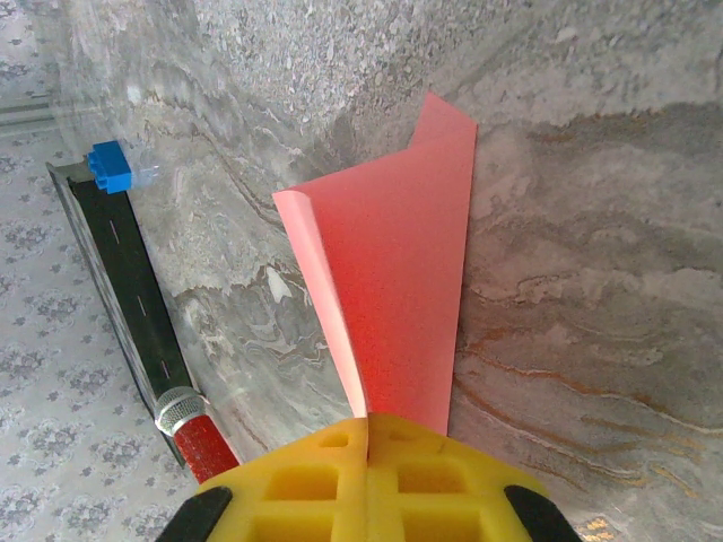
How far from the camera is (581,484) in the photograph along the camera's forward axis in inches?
4.15

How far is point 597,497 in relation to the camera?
10.3 centimetres

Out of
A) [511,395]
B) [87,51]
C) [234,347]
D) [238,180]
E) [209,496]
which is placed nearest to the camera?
[209,496]

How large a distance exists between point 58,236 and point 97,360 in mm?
195

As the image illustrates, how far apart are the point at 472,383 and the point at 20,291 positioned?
713mm

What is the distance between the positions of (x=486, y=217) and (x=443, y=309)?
0.027 meters

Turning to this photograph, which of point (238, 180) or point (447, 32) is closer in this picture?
point (447, 32)

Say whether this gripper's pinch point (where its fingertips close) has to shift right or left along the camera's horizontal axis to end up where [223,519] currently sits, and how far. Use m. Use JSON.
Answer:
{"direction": "left", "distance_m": 0.019}

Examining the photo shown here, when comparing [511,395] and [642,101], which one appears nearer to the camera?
[642,101]

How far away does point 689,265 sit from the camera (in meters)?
0.071

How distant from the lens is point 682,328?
75 mm

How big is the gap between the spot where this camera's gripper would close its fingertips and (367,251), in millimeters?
40

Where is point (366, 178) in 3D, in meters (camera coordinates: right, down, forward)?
(0.001, -0.020, 0.096)

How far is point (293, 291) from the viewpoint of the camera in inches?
7.76

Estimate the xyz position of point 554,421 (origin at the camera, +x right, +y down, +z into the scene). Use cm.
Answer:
(4.6, 3.6, 10.5)

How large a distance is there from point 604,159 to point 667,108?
0.038ft

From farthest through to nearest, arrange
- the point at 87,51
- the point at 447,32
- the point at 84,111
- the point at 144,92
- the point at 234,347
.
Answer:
the point at 84,111 → the point at 87,51 → the point at 234,347 → the point at 144,92 → the point at 447,32

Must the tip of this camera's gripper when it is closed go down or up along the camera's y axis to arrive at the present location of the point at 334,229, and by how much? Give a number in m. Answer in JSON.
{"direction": "up", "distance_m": 0.044}

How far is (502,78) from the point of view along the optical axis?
8.5 cm

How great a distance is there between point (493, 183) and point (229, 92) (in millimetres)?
127

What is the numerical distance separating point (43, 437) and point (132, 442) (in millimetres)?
111

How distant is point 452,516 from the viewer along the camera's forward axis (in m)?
0.058

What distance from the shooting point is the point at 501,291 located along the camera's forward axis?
4.10 inches

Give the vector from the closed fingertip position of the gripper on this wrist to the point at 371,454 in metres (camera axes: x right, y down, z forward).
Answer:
(0.000, -0.005, -0.020)

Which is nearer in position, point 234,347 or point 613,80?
point 613,80

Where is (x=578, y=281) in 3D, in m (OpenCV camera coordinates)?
(0.043, 0.002, 0.088)

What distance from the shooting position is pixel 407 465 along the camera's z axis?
0.071 m
